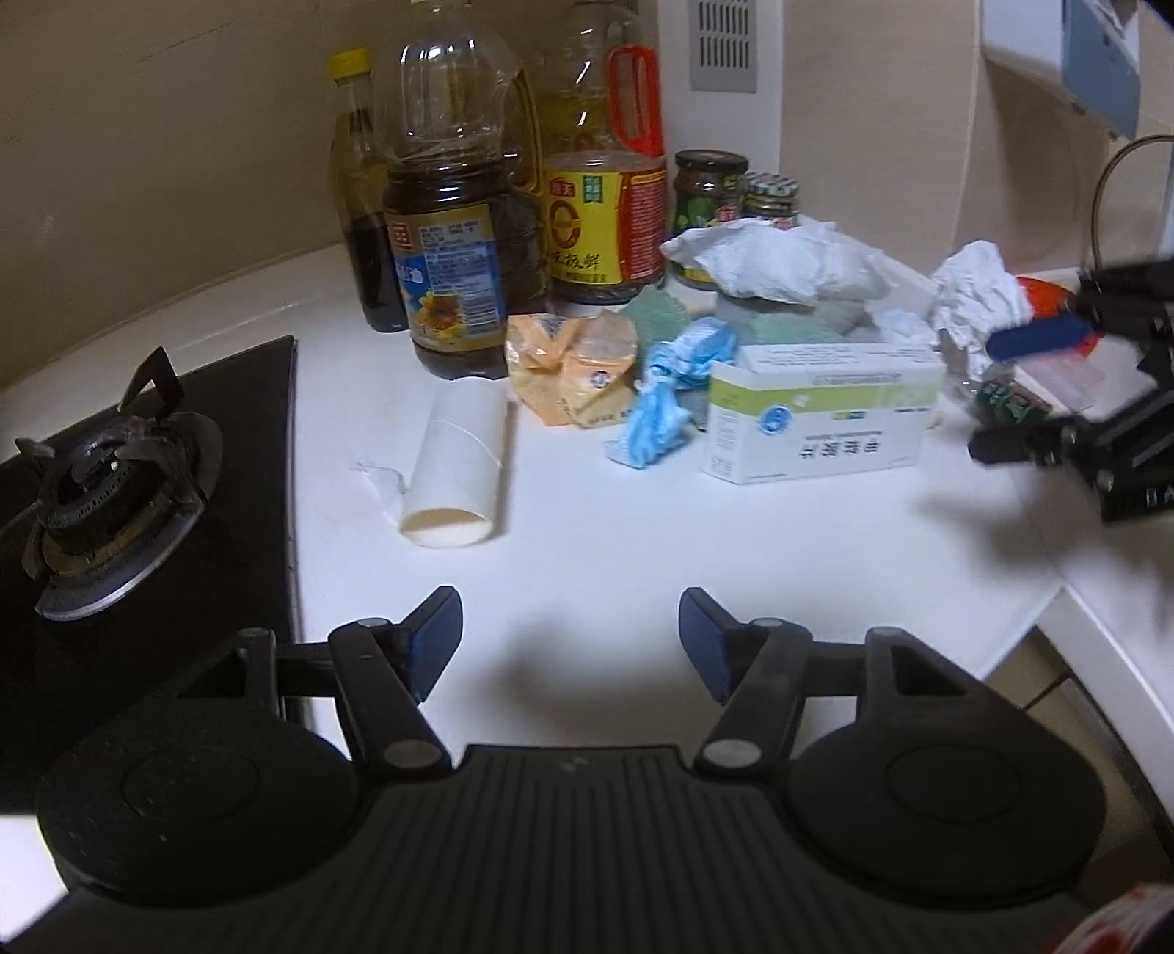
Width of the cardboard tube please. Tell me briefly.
Maybe 0.047 m.

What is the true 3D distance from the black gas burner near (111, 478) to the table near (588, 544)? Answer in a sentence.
It's about 0.299 m.

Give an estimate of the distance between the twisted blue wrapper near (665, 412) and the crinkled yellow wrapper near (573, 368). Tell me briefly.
Looks like 0.064 m.

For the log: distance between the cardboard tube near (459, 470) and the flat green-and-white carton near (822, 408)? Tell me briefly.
About 0.184 m.

